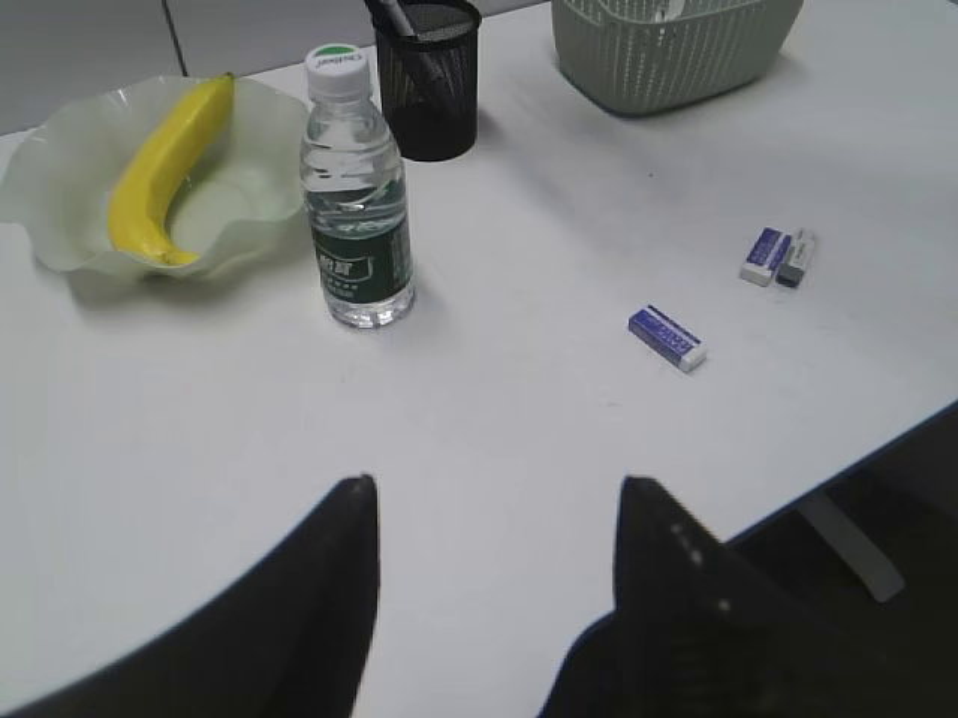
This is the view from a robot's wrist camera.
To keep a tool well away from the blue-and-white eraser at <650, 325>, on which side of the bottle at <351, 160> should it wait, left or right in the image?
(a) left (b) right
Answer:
a
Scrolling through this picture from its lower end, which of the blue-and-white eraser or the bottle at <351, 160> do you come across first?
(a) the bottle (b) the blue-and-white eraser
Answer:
b
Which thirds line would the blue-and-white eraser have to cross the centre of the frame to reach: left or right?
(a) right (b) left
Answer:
b
